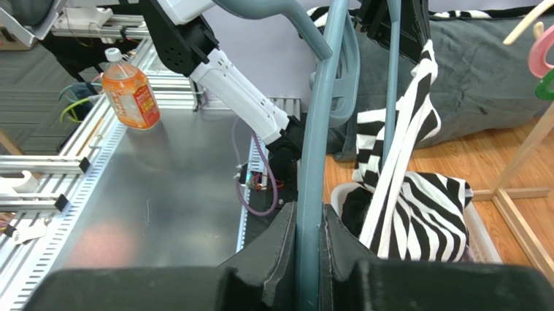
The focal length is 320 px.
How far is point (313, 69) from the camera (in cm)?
89.0
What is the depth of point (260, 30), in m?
0.81
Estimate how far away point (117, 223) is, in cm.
64.6
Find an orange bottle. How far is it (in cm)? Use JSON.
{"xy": [131, 97], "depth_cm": 74.9}
